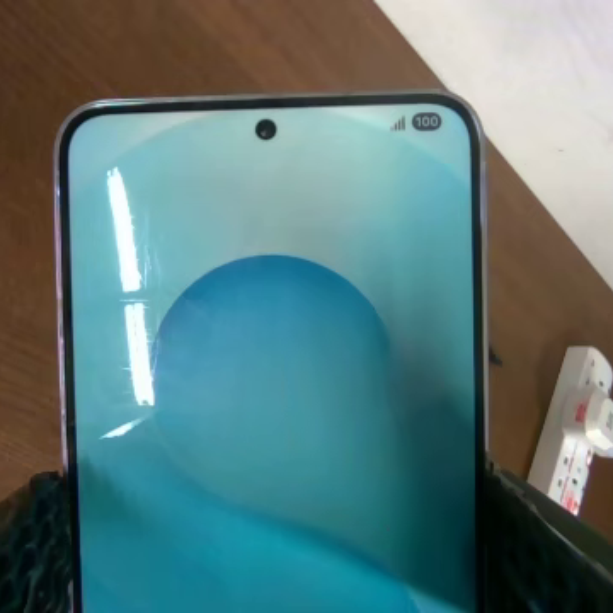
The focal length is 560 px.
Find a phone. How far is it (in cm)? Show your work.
Position in the image: (271, 218)
Edges: (61, 355), (485, 351)
Size in the image = sqrt((485 - 61)^2 + (355 - 351)^2) = 424 px
Actual size: about 7.0 cm
Distance from the camera = focal length * actual size / size in the image = 560 * 7.0 / 424 = 9.2 cm
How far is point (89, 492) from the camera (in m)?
0.09
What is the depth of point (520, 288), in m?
0.54
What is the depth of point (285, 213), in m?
0.09
